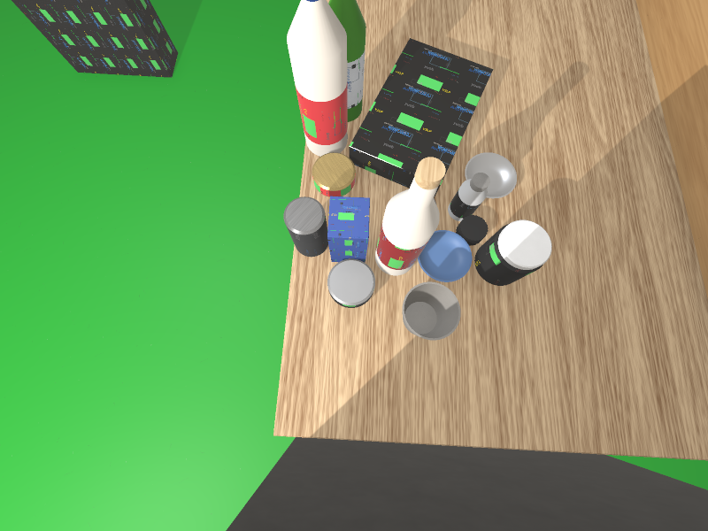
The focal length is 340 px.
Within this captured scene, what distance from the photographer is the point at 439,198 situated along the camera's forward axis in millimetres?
688

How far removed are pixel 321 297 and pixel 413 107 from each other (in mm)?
417

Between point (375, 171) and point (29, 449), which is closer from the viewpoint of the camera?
point (375, 171)

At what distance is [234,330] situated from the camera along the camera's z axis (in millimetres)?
1266

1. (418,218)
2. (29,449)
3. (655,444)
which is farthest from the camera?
(29,449)

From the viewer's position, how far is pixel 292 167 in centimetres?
146.2

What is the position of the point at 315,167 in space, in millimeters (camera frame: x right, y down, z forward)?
(-75, -190, 664)

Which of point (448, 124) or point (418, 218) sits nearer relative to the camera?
point (418, 218)

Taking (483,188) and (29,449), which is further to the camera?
(29,449)

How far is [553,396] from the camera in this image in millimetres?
585

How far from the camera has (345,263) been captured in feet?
2.002

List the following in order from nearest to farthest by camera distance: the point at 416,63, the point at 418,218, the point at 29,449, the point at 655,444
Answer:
the point at 418,218
the point at 655,444
the point at 416,63
the point at 29,449

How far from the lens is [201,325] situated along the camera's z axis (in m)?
1.270

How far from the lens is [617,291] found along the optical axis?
0.639m

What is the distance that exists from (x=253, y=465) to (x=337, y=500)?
0.796m

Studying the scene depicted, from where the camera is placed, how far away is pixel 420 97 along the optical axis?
68.8 cm

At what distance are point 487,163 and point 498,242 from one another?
0.769 feet

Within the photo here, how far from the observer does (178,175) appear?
1443mm

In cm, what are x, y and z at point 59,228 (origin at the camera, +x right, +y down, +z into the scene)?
(-117.7, -14.7, 136.9)

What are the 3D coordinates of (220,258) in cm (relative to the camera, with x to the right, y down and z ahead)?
(-52.2, -2.6, 134.3)

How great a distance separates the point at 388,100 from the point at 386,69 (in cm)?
14.7

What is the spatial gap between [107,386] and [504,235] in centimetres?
137.4

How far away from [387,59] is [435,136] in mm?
267
